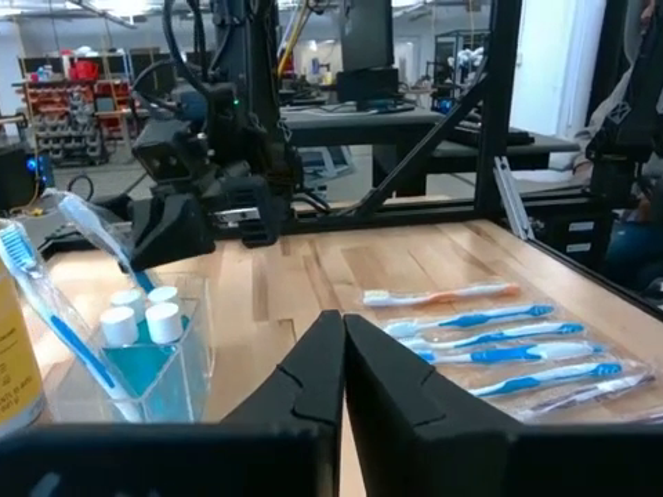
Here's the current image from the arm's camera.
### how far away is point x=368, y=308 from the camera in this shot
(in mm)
539 mm

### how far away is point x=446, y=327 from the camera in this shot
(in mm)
490 mm

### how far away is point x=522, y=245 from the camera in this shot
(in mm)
719 mm

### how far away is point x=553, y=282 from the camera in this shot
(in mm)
588 mm

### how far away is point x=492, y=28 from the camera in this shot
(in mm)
687 mm

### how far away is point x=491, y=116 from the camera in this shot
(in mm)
738 mm

